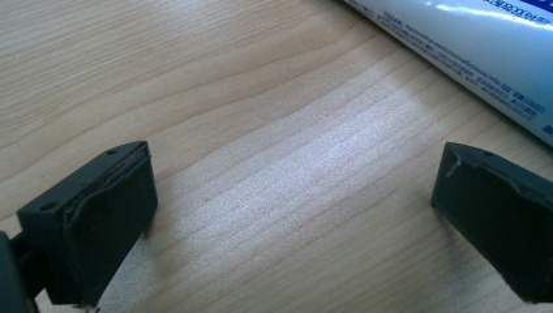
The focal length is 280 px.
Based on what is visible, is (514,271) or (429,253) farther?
(429,253)

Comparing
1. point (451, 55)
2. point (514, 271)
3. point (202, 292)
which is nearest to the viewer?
point (514, 271)

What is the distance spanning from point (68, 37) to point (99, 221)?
0.107 m

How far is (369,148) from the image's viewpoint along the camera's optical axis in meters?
0.108

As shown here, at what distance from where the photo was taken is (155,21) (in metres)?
0.129

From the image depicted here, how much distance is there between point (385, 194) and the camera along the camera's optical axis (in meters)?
0.101

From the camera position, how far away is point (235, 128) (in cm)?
10.9

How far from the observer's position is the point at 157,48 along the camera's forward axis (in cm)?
12.3

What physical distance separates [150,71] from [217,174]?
0.055 meters

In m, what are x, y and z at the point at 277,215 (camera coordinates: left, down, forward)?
(0.000, 0.020, 0.097)

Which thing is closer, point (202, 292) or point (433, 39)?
point (202, 292)

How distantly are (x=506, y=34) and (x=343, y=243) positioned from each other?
0.090m

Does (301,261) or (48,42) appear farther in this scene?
(48,42)

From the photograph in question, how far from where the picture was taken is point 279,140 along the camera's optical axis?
10.8 centimetres

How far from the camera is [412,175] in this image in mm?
105

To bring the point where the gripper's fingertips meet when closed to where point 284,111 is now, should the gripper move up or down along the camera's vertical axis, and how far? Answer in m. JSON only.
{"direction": "up", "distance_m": 0.020}

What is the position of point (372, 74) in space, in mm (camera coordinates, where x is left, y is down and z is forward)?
(-41, -35, 120)

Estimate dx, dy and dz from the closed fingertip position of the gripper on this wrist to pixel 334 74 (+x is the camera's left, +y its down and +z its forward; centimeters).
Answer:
(-1.5, -3.7, 0.8)

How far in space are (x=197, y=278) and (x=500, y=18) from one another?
0.436 feet

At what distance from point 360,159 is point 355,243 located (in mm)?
30

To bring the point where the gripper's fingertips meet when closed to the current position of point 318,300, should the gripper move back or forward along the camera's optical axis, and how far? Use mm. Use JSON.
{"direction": "back", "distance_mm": 23}

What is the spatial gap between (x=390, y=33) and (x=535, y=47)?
0.165 ft

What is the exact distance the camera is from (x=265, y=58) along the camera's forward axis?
0.401 feet

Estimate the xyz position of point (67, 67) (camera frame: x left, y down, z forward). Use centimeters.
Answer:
(8.9, -3.8, 11.9)

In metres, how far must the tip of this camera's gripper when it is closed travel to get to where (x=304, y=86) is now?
0.031

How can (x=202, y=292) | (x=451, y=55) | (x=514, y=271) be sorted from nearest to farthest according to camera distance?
(x=514, y=271) < (x=202, y=292) < (x=451, y=55)

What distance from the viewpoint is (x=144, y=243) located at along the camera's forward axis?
0.093 metres
